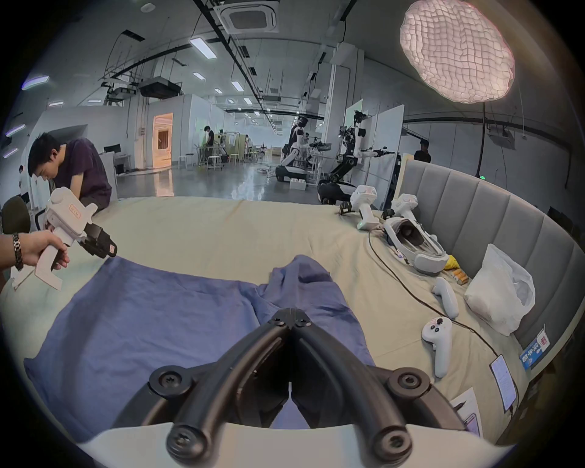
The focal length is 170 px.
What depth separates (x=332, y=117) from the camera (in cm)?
467.0

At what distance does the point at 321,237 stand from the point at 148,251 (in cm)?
53.8

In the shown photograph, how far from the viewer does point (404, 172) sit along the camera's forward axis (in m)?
0.83

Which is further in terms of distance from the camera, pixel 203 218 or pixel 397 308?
pixel 203 218

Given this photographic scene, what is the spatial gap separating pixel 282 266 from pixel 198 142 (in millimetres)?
7185

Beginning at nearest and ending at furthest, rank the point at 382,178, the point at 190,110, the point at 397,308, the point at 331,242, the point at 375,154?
the point at 397,308
the point at 331,242
the point at 375,154
the point at 382,178
the point at 190,110

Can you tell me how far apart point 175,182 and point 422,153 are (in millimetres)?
5296

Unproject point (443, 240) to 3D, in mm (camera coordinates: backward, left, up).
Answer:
(-557, -646, -28)

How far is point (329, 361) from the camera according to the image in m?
0.06

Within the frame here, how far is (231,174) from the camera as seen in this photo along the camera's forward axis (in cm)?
420.7

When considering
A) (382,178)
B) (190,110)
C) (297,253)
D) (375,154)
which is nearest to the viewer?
(297,253)

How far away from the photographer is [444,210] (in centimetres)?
55.7

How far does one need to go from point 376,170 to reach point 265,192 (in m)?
1.99

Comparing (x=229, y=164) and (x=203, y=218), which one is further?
(x=229, y=164)

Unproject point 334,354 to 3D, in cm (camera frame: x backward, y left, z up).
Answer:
(-6.2, -1.8, -5.2)

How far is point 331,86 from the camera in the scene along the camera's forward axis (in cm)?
422.4

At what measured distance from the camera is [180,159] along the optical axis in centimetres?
502.3

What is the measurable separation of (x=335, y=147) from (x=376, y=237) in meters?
5.36

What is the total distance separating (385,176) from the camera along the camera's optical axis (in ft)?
7.79

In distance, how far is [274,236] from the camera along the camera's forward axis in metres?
0.54

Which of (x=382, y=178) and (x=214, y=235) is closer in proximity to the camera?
(x=214, y=235)

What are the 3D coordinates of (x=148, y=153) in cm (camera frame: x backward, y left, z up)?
(-470.0, 560.0, 315.9)

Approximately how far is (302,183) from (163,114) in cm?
646.6
